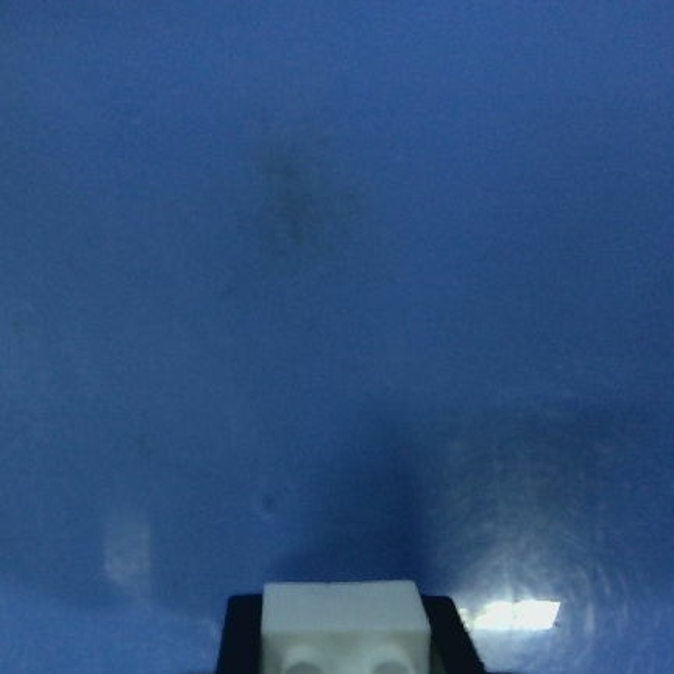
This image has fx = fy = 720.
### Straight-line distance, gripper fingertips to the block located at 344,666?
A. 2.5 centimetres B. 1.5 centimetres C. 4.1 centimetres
A

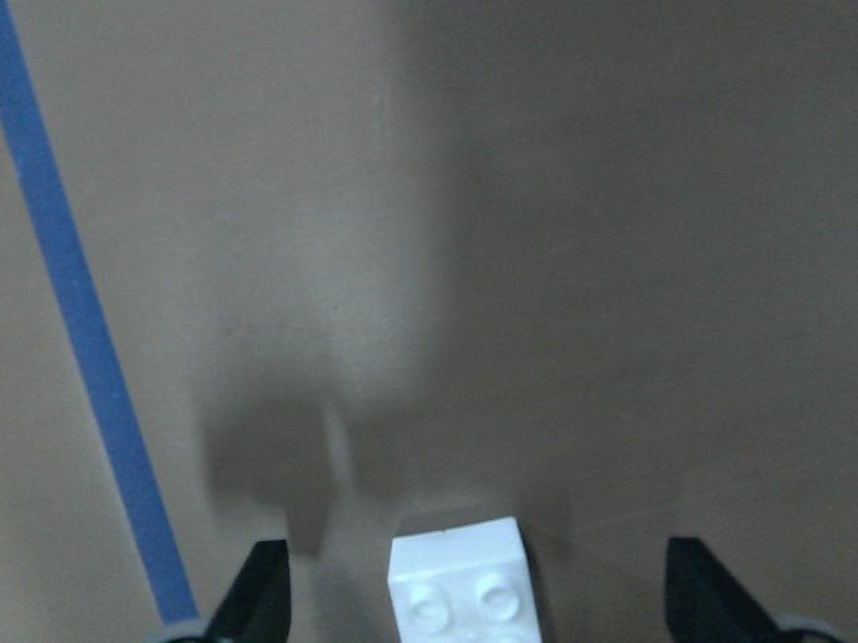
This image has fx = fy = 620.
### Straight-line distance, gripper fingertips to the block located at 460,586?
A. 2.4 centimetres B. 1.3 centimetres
B

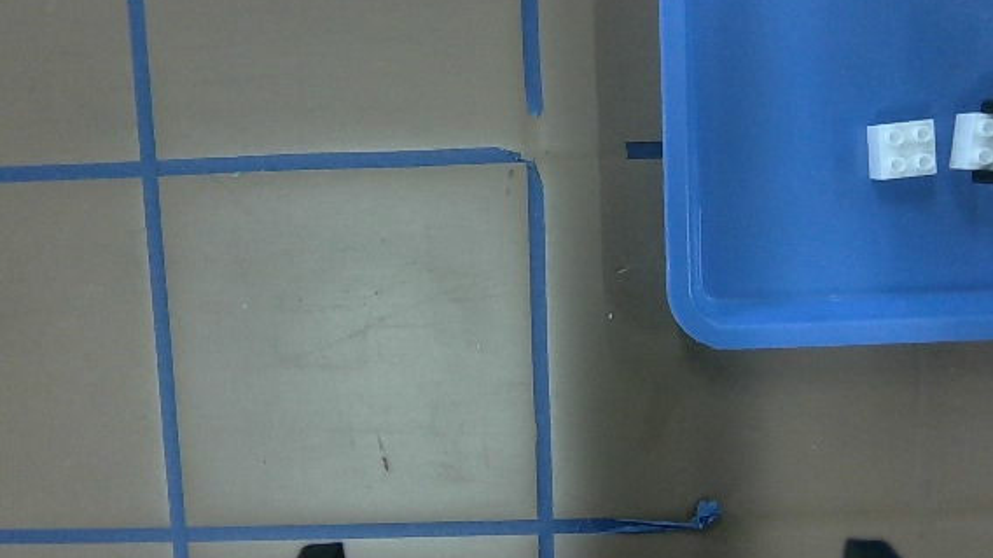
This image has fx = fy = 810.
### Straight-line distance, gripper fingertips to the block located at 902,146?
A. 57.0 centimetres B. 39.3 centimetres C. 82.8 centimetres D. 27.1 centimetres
B

